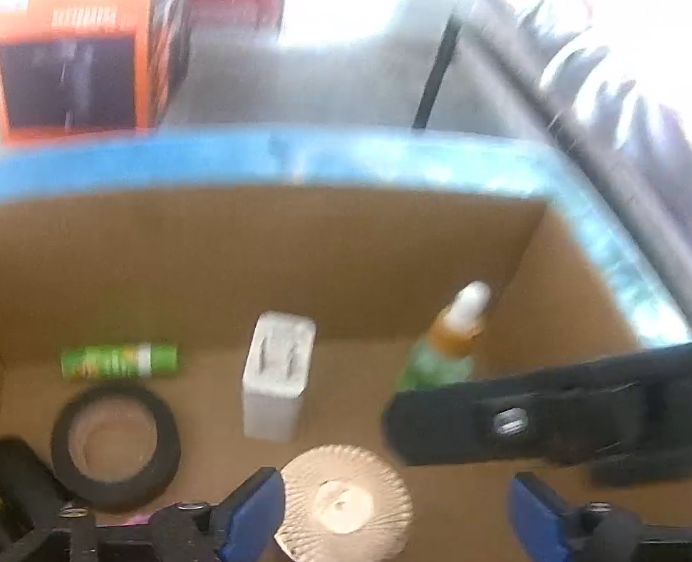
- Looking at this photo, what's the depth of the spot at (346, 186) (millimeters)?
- 243 mm
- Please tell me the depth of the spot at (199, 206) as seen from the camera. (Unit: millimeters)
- 232 mm
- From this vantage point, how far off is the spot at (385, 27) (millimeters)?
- 1859 mm
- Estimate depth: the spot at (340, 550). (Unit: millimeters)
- 195 mm
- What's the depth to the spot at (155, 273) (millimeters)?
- 252 mm
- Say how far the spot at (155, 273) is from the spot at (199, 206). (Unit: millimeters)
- 44 mm
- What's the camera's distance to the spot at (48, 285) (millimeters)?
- 236 mm
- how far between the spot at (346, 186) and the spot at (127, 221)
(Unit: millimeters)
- 100 mm
